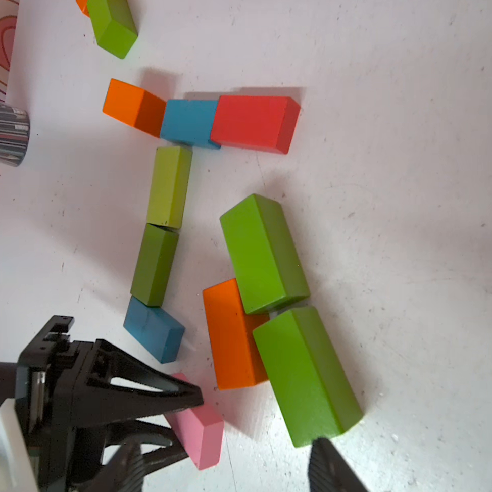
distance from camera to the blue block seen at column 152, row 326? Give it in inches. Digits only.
10.8

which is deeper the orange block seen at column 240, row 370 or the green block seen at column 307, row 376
orange block

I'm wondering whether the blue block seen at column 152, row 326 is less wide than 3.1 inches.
Yes

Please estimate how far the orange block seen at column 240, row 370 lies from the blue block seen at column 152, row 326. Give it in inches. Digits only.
4.0

